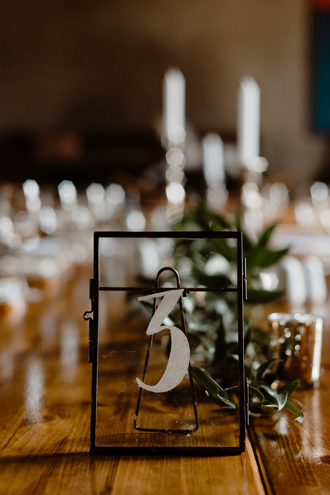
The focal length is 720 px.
Operator: Range to the frame latch clasp? I need it in inches.
Robot: 22.8 inches
Operator: Range to the glass frame? I need it in inches.
Robot: 22.6 inches
Operator: Range to the white number 3? I need it in inches.
Robot: 22.5 inches
